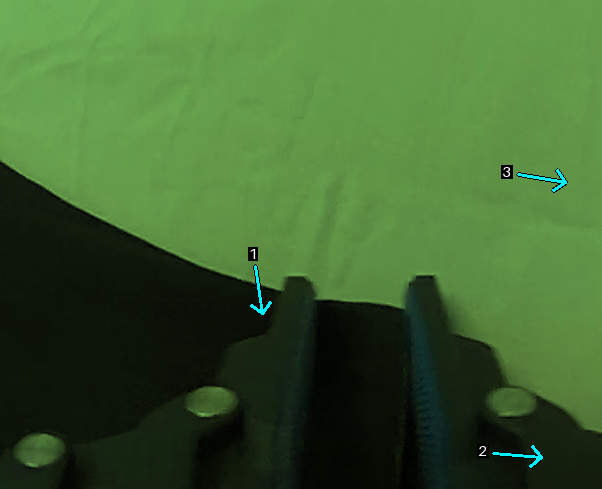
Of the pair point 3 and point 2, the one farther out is point 3.
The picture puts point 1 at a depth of 14.5 cm.
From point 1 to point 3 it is 8.9 cm.
